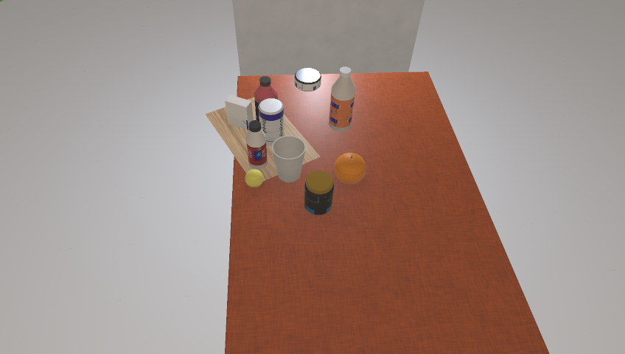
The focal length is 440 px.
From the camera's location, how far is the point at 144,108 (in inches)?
96.61

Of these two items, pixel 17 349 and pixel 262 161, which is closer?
pixel 262 161

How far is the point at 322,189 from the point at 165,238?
1.12 metres

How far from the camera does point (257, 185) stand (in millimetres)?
1117

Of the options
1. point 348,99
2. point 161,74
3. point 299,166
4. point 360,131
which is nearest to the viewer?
point 299,166

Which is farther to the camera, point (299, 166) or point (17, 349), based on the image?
point (17, 349)

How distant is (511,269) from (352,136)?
1.777ft

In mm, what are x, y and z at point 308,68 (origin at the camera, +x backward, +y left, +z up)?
(-1431, 13, 347)

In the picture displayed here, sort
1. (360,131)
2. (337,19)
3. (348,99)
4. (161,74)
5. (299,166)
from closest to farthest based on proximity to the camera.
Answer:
(299,166) → (348,99) → (360,131) → (337,19) → (161,74)

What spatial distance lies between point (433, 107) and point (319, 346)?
2.714ft

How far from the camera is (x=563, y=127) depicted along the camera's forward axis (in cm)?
245.4

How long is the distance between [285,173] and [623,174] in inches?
77.61

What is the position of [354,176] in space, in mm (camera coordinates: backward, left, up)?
(-1109, -104, 1)

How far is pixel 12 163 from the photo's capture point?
84.74 inches

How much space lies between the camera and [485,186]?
2.15 m

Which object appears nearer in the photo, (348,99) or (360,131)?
(348,99)

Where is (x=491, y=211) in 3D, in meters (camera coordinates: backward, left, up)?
(-2.050, -0.828, -0.158)

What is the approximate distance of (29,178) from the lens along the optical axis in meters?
2.09

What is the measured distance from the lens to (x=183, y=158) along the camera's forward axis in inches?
86.93

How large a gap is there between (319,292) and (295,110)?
23.71 inches

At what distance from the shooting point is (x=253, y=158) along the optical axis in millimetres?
1151

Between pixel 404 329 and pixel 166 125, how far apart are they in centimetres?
185.0

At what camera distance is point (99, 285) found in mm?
1744
